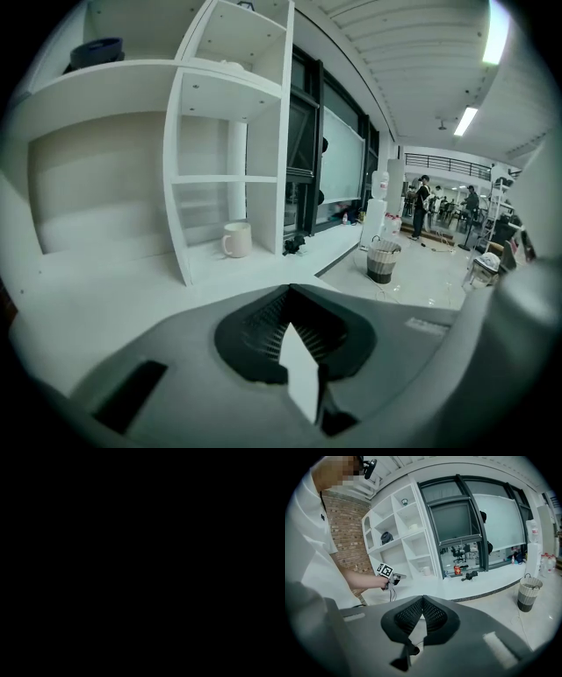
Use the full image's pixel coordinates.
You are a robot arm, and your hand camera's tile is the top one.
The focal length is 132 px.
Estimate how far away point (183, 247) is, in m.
0.29
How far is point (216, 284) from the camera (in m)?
0.29
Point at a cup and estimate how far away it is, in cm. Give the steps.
Location: (238, 238)
Edge pixels: (222, 240), (251, 240)
Apparent size = 251 - 222 = 29 px
Actual size ≈ 8.7 cm
Distance = focal length * actual size / apparent size = 132 * 8.7 / 29 = 39.6 cm
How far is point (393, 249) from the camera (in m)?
1.29
